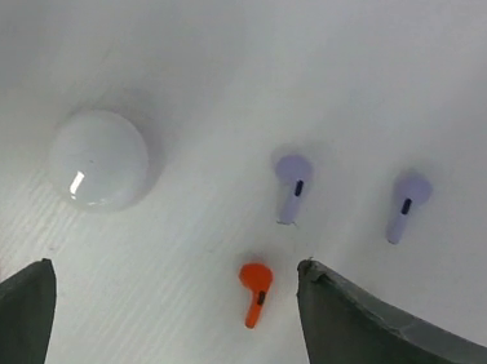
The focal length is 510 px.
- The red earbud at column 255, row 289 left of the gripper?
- no
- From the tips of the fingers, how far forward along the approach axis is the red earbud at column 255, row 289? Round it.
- 4 cm
